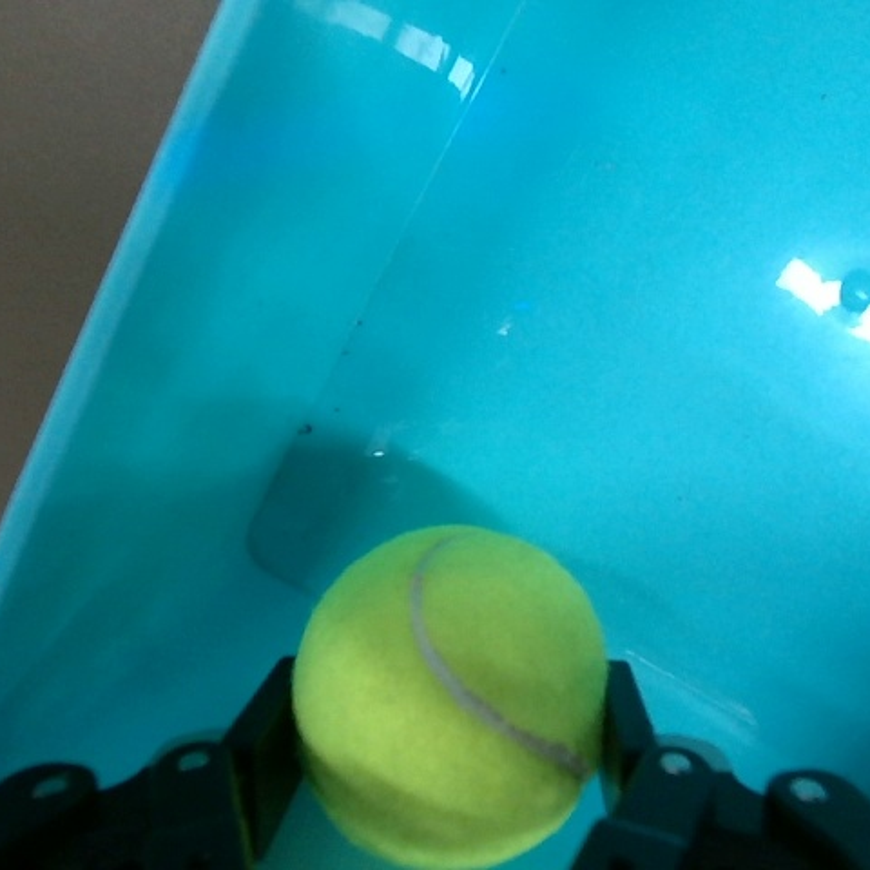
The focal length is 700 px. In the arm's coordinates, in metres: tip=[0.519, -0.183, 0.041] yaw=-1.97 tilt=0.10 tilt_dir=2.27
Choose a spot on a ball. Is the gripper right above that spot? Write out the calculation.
Ball: at (452, 713)
Where the gripper would land: (458, 693)
Offset right in the picture: about 0.005 m
Offset up in the picture: about 0.025 m, ignoring height (the point only appears below the landing spot because of the viewpoint)
Picture right, in the arm's axes = (cos(yaw), sin(yaw)) = (cos(-1.97), sin(-1.97)) = (-0.389, -0.921)
Picture up, in the arm's axes = (-sin(yaw), cos(yaw)) = (0.921, -0.389)
Move = offset right * picture right + offset up * picture up = 0.005 * (-0.389, -0.921) + 0.025 * (0.921, -0.389) = (0.021, -0.014) m
New position = tip + move = (0.519, -0.183) + (0.021, -0.014) = (0.540, -0.197) m
Distance to move = sqrt(0.021^2 + (-0.014)^2) = 0.025 m
Lined up (within 0.02 m)? 0.025 >= 0.02, so no
